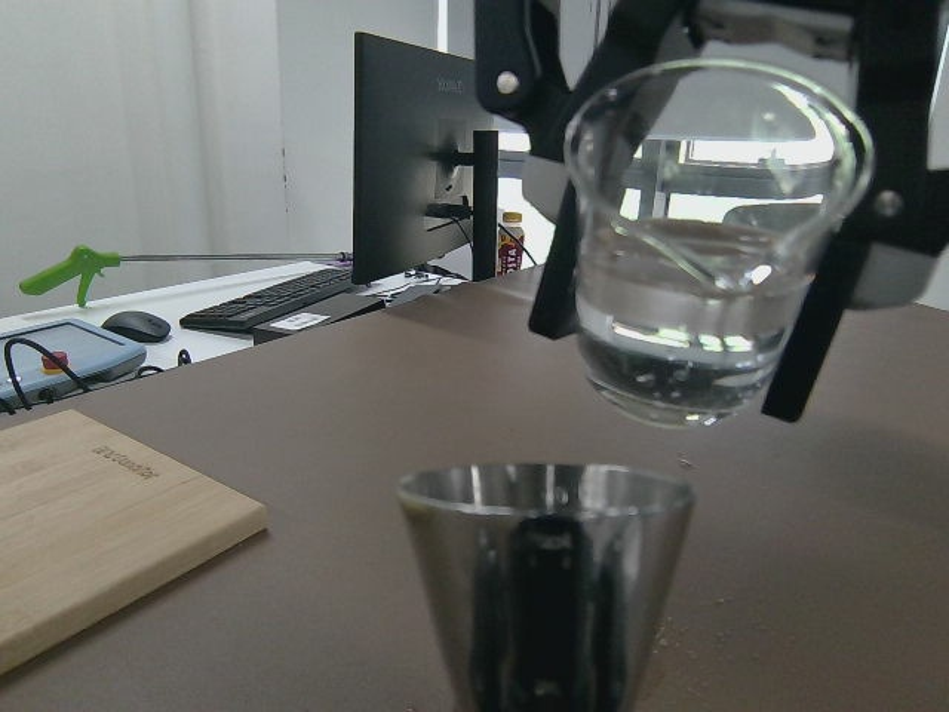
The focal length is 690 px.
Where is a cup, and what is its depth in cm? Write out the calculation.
Location: (716, 169)
Edges: (599, 390), (764, 65)
Span in the image = sqrt((764 - 599)**2 + (390 - 65)**2) = 364 px
Physical span ~ 6.7 cm
Distance = focal length * physical span / span in the image = 690 * 6.7 / 364 = 12.7 cm
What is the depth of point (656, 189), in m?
0.12
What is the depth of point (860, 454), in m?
0.57
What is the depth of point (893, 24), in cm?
12.3
